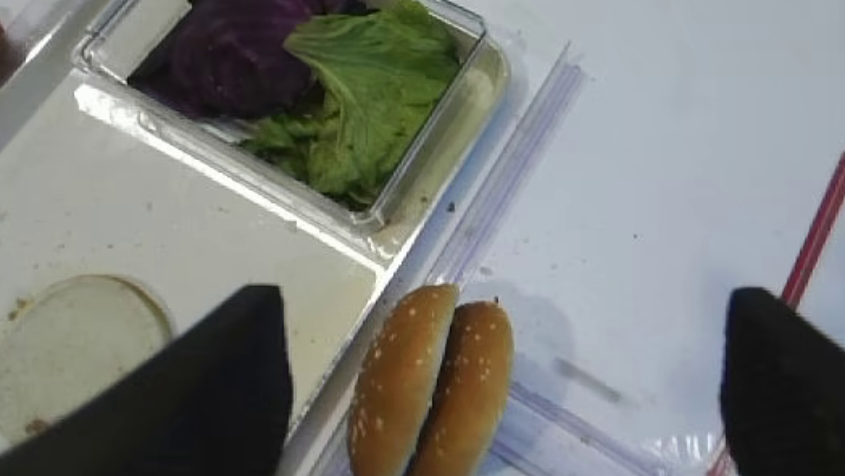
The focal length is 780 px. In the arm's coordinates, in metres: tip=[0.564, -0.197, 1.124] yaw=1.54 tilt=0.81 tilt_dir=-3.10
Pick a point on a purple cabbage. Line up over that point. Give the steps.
Purple cabbage: pixel (221, 63)
Where the gripper would land: (546, 445)
Error right in the image ≈ -0.178 m
Error up in the image ≈ 0.197 m
Image right, in the arm's axes = (cos(yaw), sin(yaw)) = (cos(1.54), sin(1.54)) = (0.031, 1.000)
Image up, in the arm's axes = (-sin(yaw), cos(yaw)) = (-1.000, 0.031)
Move = error right × image right + error up × image up = -0.178 × (0.031, 1.000) + 0.197 × (-1.000, 0.031) = (-0.203, -0.172) m
Goal = tip + move = (0.564, -0.197) + (-0.203, -0.172) = (0.361, -0.369) m
Length of the move = √((-0.203)² + (-0.172)²) = 0.266 m
Lined up already (within 0.02 m)? 0.266 ≥ 0.02, so no
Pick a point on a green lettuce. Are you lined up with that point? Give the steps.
Green lettuce: pixel (382, 65)
Where the gripper would land: (546, 445)
Error right in the image ≈ -0.091 m
Error up in the image ≈ 0.204 m
Image right, in the arm's axes = (cos(yaw), sin(yaw)) = (cos(1.54), sin(1.54)) = (0.031, 1.000)
Image up, in the arm's axes = (-sin(yaw), cos(yaw)) = (-1.000, 0.031)
Move = error right × image right + error up × image up = -0.091 × (0.031, 1.000) + 0.204 × (-1.000, 0.031) = (-0.207, -0.085) m
Goal = tip + move = (0.564, -0.197) + (-0.207, -0.085) = (0.357, -0.282) m
Length of the move = √((-0.207)² + (-0.085)²) = 0.224 m
Lined up (within 0.02 m)? 0.224 ≥ 0.02, so no
